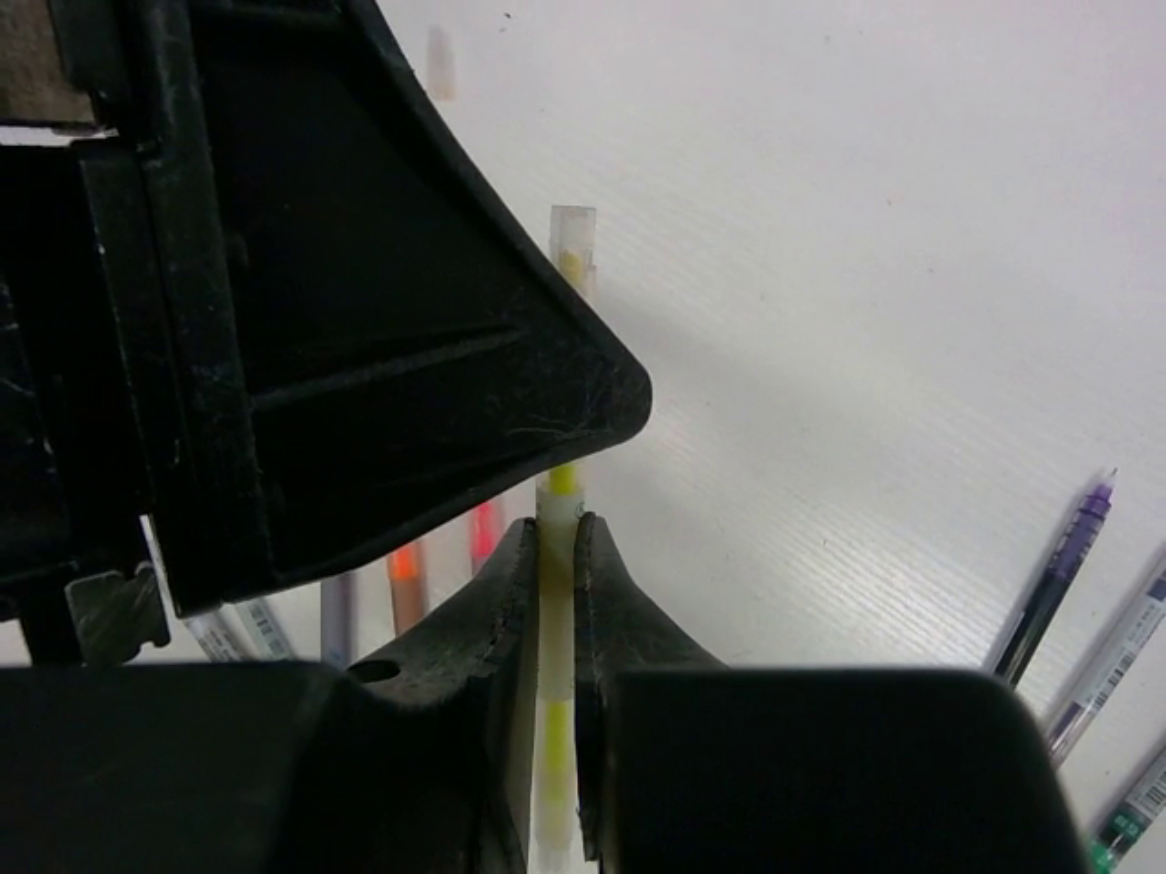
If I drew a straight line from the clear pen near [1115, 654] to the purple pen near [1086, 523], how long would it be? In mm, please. Going straight from the clear pen near [1115, 654] to the purple pen near [1086, 523] covers 48 millimeters.
